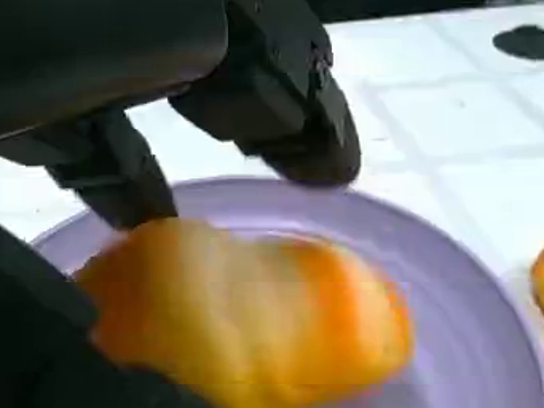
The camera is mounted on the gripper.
Of the point at 267,193 and the point at 473,149, the more remote from the camera is the point at 473,149.
Of the point at 504,268 and the point at 487,182, the more remote from the camera is the point at 487,182.
Of the point at 287,203 and the point at 412,61, the more remote from the camera is the point at 412,61.
Looking through the camera, the point at 324,375 is about 16 cm away.
distance from the point at 487,182 to the point at 412,61 is roughly 15 cm
